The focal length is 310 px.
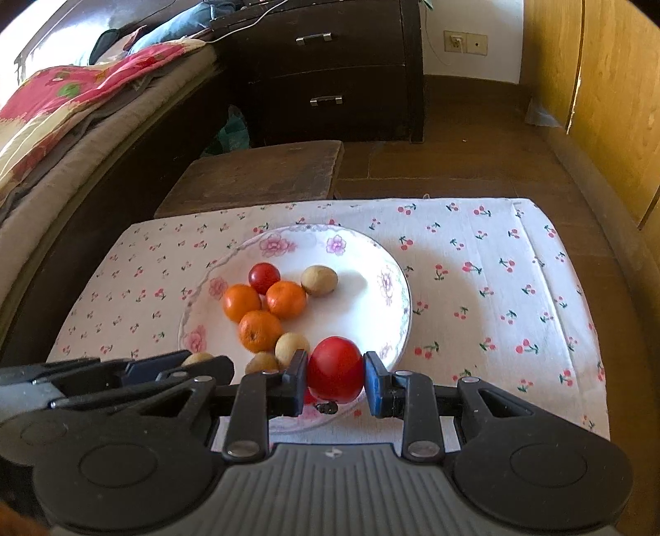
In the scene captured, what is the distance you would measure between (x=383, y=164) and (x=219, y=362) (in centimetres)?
76.3

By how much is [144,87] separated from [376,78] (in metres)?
0.581

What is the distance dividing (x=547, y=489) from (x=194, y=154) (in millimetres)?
781

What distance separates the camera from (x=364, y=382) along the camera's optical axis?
4.93 inches

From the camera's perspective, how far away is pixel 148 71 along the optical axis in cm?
42.7

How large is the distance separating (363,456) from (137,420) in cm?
5.3

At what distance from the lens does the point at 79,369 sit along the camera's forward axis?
0.384 ft

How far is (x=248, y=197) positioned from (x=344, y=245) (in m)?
0.182

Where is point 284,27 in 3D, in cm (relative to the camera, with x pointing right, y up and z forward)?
(-12.6, 66.7, 57.6)

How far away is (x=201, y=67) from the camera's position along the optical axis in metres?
0.599

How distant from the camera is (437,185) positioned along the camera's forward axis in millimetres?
723

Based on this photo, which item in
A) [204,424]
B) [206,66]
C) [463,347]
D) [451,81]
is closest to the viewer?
[204,424]

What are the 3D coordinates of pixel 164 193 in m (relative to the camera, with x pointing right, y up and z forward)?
(-0.348, 0.189, 0.545)

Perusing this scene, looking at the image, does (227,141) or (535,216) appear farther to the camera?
(227,141)

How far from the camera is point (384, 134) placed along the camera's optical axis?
83.3 centimetres

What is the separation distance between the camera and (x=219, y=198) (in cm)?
39.0

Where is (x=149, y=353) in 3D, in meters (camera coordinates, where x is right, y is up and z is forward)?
(-0.179, -0.066, 0.254)

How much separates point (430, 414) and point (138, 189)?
59.7 centimetres

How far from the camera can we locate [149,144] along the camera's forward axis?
48.0cm

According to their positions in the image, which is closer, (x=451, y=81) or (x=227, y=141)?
(x=227, y=141)

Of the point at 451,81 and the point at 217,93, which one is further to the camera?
the point at 451,81

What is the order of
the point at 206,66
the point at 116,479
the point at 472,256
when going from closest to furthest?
the point at 116,479 < the point at 472,256 < the point at 206,66

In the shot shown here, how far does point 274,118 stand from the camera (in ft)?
2.664
